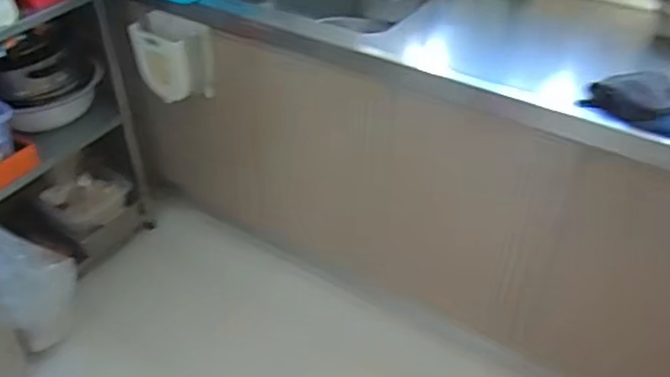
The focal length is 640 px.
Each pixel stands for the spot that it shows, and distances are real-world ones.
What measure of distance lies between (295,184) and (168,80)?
0.651 m

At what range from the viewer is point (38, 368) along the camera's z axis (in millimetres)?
1613

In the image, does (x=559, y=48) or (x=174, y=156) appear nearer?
(x=559, y=48)

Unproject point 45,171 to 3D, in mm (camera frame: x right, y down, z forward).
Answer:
(-790, -46, 1721)

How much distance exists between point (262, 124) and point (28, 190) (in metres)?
0.695

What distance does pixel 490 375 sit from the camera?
6.238 ft

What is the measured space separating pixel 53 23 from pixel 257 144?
0.695m

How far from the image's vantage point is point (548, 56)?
173.4cm

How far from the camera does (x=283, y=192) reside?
6.951ft

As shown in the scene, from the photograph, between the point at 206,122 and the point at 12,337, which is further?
the point at 206,122

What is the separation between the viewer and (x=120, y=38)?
1.685m

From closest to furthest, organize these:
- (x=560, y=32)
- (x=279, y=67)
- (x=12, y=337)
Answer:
(x=12, y=337), (x=560, y=32), (x=279, y=67)

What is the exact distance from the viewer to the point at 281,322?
6.182 feet

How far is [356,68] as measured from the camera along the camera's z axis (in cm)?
191.2

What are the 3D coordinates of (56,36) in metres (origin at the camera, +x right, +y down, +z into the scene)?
(-0.712, -0.388, 1.612)

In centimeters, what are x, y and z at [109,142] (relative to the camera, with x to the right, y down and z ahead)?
(-71.6, -14.4, 201.0)

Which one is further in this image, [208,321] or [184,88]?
[208,321]

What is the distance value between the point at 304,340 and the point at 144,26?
3.231 feet

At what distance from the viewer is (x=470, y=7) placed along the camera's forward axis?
5.386ft

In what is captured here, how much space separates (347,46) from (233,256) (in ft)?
2.231

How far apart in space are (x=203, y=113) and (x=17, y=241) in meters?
0.628

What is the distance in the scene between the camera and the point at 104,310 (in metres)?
1.760

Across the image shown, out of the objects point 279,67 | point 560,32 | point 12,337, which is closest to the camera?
point 12,337
